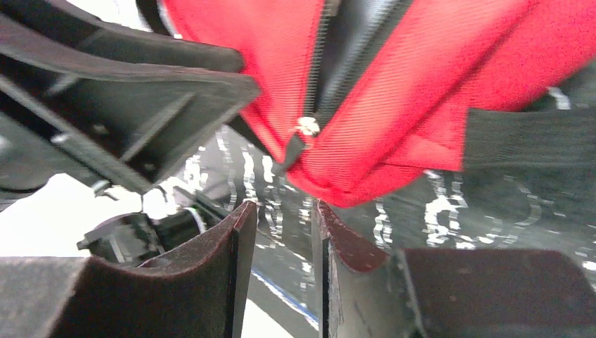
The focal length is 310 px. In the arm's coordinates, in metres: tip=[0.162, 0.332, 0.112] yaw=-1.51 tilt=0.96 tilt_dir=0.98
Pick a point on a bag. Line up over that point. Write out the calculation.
Bag: at (391, 77)
Going straight down, the gripper lands at: (316, 194)
Offset right in the image: about 0.039 m
Offset up in the image: about 0.062 m
Image right, in the arm's axes = (cos(yaw), sin(yaw)) = (cos(-1.51), sin(-1.51)) = (0.061, -0.998)
Image up, in the arm's axes = (-sin(yaw), cos(yaw)) = (0.998, 0.061)
Move = offset right * image right + offset up * image up = 0.039 * (0.061, -0.998) + 0.062 * (0.998, 0.061) = (0.064, -0.035) m
New position = tip + move = (0.162, 0.332) + (0.064, -0.035) = (0.226, 0.297) m
Length of the move = sqrt(0.064^2 + (-0.035)^2) = 0.073 m
Lined up before the move (within 0.02 m)? 0.073 >= 0.02, so no
